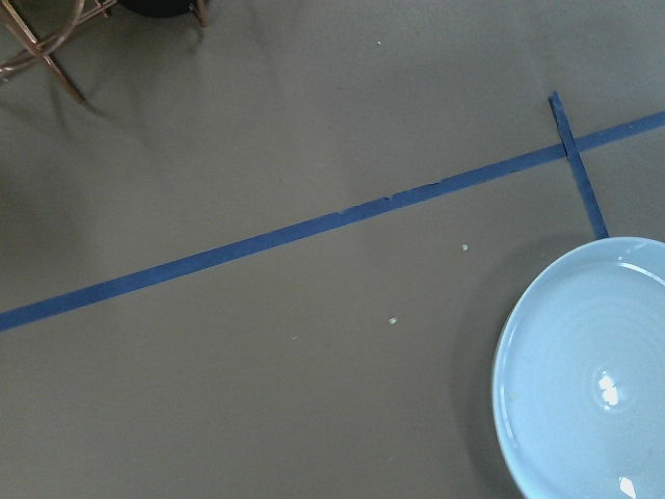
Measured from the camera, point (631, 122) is 34cm away.
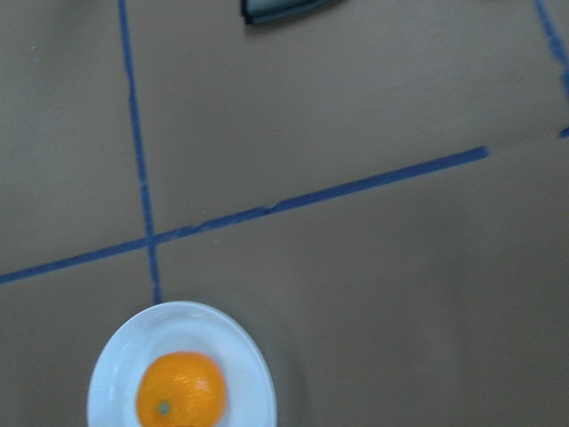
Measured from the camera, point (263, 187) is 40cm away.
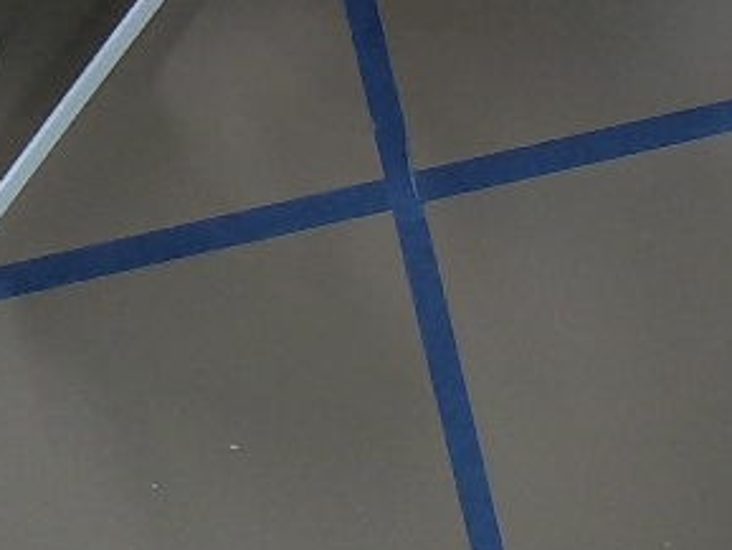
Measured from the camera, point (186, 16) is 37cm away.
